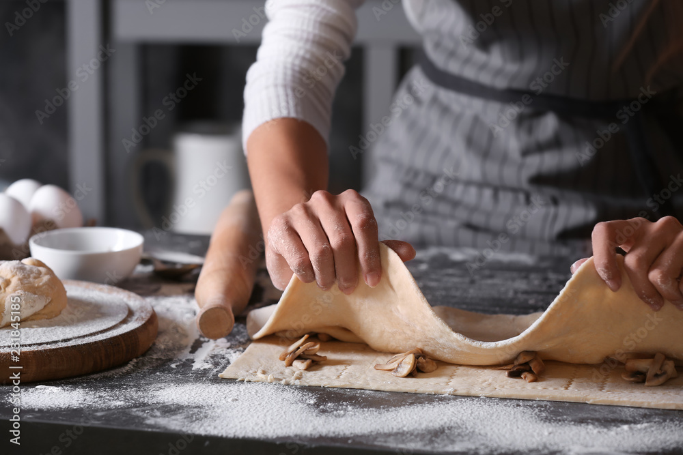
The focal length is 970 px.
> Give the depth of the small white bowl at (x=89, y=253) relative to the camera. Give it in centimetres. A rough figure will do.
89 cm.
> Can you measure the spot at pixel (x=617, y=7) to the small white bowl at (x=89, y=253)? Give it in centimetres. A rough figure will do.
59 cm.
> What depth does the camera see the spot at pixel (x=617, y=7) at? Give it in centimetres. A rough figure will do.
101 cm.
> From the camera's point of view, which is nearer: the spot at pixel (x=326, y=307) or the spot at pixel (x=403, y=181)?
The spot at pixel (x=326, y=307).
